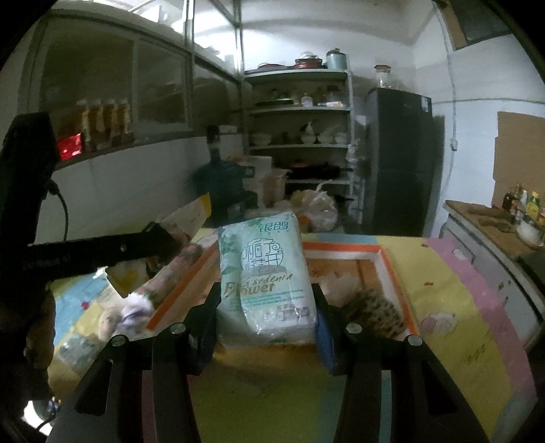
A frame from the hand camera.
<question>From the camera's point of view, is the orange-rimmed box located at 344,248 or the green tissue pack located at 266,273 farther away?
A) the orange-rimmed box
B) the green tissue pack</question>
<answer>A</answer>
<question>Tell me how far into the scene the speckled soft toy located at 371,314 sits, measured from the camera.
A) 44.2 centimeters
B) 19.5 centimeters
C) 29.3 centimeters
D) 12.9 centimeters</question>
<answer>B</answer>
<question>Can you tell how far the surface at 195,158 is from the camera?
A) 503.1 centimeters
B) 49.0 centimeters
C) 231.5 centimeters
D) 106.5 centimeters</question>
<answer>D</answer>
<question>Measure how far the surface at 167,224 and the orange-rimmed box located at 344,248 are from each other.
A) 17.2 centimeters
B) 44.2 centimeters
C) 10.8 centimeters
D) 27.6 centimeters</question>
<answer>D</answer>
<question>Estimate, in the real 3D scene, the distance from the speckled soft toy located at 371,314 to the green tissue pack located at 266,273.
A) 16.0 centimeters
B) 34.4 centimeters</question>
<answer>A</answer>
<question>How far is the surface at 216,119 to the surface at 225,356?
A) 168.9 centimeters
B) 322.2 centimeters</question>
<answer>A</answer>
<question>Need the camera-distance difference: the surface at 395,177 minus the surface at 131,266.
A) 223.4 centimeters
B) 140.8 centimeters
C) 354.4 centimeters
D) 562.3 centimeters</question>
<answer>B</answer>
